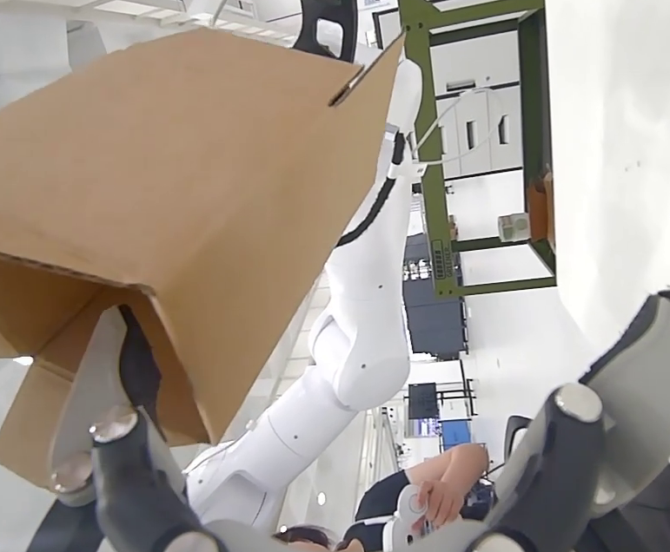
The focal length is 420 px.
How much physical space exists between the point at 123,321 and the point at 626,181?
0.393 m

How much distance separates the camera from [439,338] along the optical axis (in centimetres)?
557.3

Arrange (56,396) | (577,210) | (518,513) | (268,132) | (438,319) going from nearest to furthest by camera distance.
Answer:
1. (518,513)
2. (268,132)
3. (56,396)
4. (577,210)
5. (438,319)

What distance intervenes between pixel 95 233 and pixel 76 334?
0.288 ft

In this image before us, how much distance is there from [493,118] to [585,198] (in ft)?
3.657

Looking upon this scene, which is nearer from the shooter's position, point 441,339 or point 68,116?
point 68,116

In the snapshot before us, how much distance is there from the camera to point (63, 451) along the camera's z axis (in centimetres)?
8.2

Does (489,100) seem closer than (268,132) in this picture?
No

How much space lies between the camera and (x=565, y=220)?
20.31 inches

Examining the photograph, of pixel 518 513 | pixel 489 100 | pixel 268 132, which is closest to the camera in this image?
pixel 518 513

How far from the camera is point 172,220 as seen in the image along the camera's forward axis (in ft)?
0.279

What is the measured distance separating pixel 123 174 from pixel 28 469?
0.349 ft

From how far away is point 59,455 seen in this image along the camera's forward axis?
8.2 centimetres

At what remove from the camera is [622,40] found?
296 mm

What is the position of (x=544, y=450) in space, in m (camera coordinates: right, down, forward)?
(0.035, 0.029, 0.067)

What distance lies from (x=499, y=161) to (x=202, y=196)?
5.100 feet

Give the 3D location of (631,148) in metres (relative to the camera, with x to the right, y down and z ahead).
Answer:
(0.245, -0.107, 0.317)

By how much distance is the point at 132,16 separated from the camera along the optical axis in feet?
14.988

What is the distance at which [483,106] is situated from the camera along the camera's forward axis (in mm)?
1383

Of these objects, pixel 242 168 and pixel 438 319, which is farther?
pixel 438 319

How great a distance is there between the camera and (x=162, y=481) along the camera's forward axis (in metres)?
0.073

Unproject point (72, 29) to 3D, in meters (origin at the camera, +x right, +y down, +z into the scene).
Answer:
(-2.771, -2.605, 4.331)

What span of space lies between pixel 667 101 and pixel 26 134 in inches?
13.88
